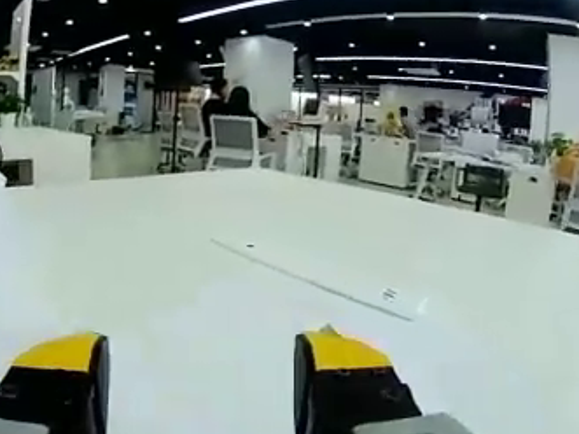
In the real scene, the surface at (252, 81) and the surface at (112, 424) are separated by 5094 millimetres, point to point.
The surface at (298, 228) sits 604 millimetres from the camera.
Relative to the camera, the surface at (252, 81) sits at a depth of 4843 millimetres.
The range from the camera to the surface at (474, 242) is 610 millimetres.
The image puts the surface at (112, 424) at a depth of 172 millimetres.
Between the surface at (205, 228) and the surface at (214, 413), the more distant from the lens is the surface at (205, 228).
The surface at (37, 153) sits 1743 millimetres from the camera.
